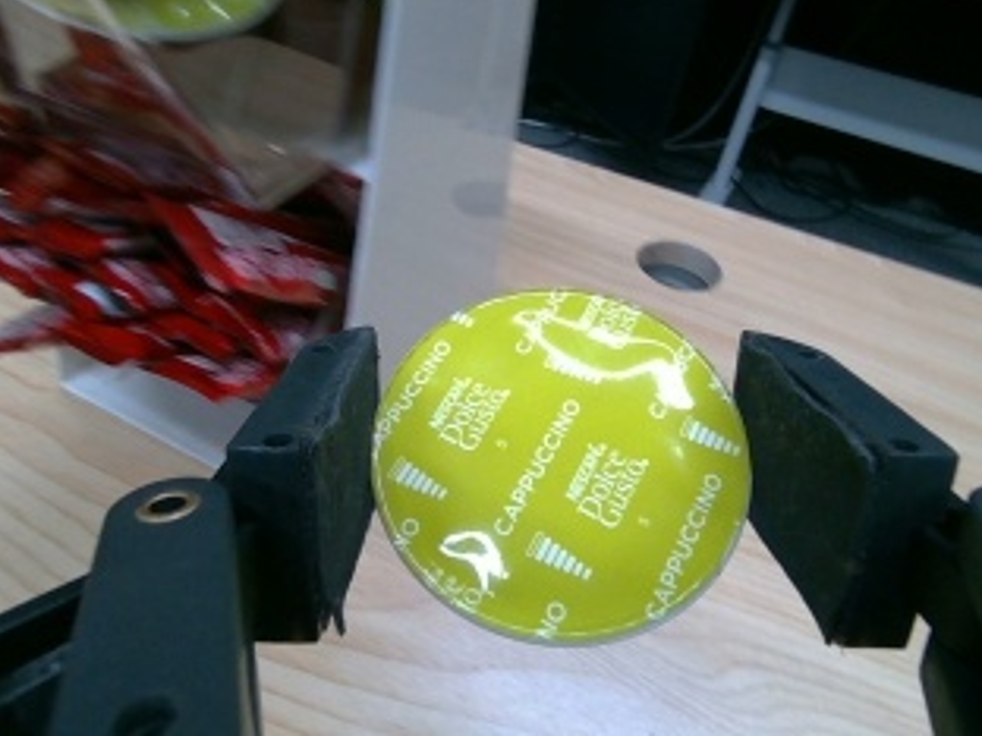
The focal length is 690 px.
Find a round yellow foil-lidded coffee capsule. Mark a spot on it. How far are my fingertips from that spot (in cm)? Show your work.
Where the fingertips would meet: pixel (553, 398), depth ≈ 11.2 cm
Round yellow foil-lidded coffee capsule: pixel (561, 460), depth ≈ 9.2 cm
Ahead = object depth - fingertip depth = 9.2 - 11.2 = -2.0 cm
Right of the fingertips ≈ 0.0 cm
Down from the fingertips ≈ 0.7 cm
Straight-line distance = √(ahead² + right² + down²) = √((-2.0)² + 0.0² + 0.7²) = 2.1 cm
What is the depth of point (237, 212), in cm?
17.1
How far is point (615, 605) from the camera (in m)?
0.087
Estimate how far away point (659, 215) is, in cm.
43.5
